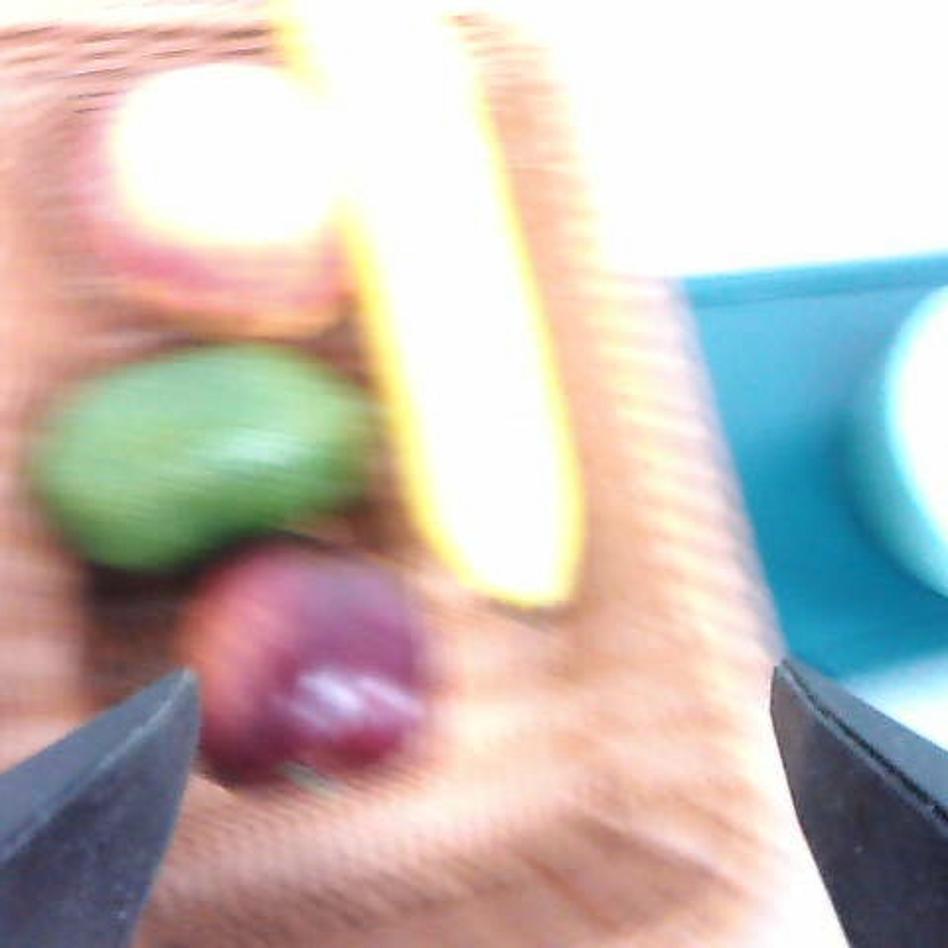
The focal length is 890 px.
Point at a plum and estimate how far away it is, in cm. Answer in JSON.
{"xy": [313, 662], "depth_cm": 20.4}
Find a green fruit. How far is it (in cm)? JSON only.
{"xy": [200, 455], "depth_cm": 21.8}
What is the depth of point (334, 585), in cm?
21.4
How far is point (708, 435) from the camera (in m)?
0.317
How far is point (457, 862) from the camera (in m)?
0.252
